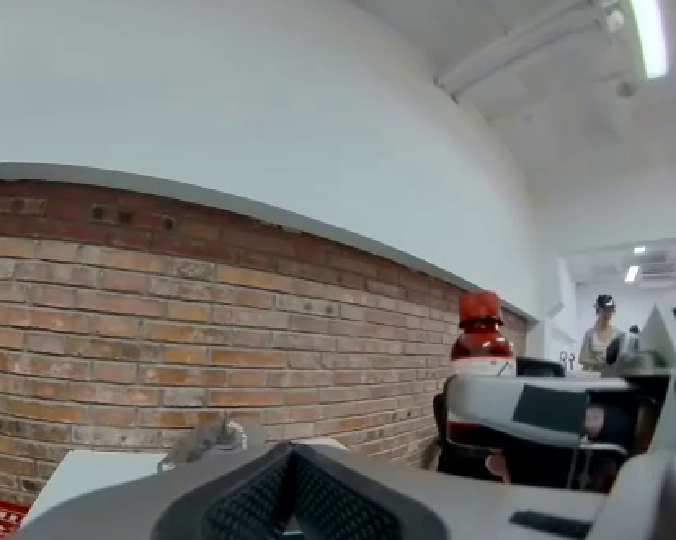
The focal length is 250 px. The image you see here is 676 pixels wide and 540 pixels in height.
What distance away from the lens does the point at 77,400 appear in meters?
0.34

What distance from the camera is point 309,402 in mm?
722

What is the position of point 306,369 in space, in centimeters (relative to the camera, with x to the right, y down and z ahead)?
(-9.6, 31.7, 73.7)

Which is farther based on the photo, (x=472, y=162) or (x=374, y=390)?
(x=472, y=162)

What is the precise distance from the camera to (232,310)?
0.64m

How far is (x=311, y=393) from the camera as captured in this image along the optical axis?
0.73 metres

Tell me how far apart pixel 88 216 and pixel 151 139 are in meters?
0.26

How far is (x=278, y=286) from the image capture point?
2.410 feet

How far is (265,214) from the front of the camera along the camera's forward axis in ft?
2.20

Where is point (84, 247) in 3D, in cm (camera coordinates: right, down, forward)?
(-62.0, -9.4, 43.1)

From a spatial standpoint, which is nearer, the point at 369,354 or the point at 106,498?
the point at 106,498

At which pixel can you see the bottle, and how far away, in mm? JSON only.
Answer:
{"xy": [479, 328], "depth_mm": 157}

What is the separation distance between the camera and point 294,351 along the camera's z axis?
0.73 metres

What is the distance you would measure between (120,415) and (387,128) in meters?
1.36

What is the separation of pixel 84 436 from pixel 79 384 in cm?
14.4

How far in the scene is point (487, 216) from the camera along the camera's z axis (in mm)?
1535

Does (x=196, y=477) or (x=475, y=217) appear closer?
(x=196, y=477)

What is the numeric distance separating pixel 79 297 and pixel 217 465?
26.37 inches
